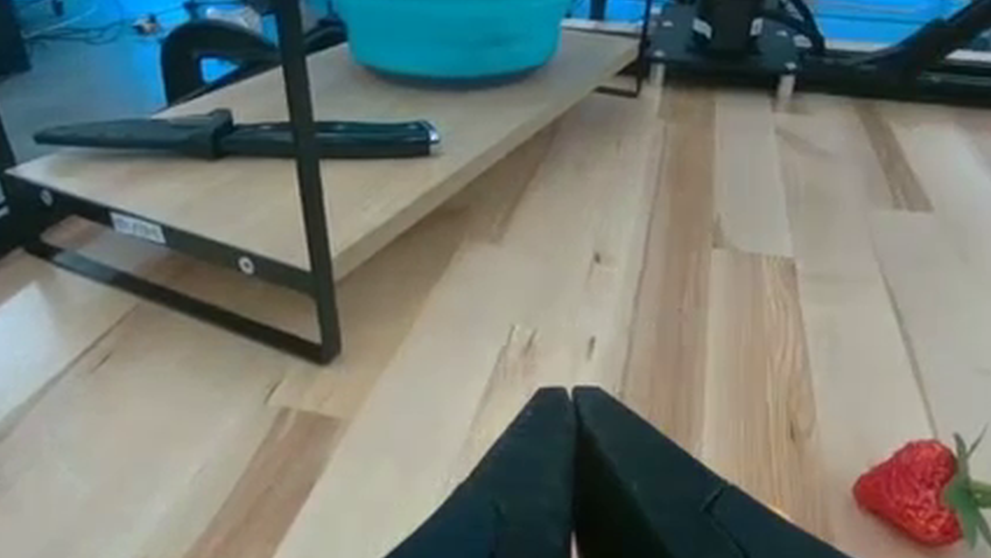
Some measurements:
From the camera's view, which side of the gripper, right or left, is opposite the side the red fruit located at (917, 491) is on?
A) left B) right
A
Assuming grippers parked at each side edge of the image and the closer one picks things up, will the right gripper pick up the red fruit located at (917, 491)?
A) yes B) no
A
